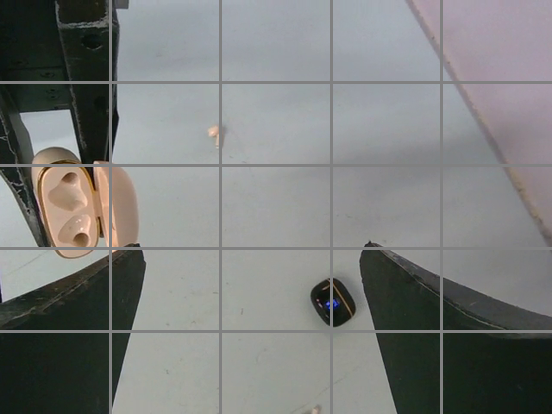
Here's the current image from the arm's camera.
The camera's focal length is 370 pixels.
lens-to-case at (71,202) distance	16.5 cm
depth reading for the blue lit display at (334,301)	43.4 cm
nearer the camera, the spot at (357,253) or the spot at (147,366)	the spot at (147,366)
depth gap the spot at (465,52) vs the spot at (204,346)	23.3 cm
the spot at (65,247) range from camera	17.4 cm
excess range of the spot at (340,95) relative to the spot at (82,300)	48.6 cm
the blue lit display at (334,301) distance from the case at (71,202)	33.3 cm
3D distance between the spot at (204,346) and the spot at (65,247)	26.7 cm
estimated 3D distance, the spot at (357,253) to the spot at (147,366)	28.5 cm
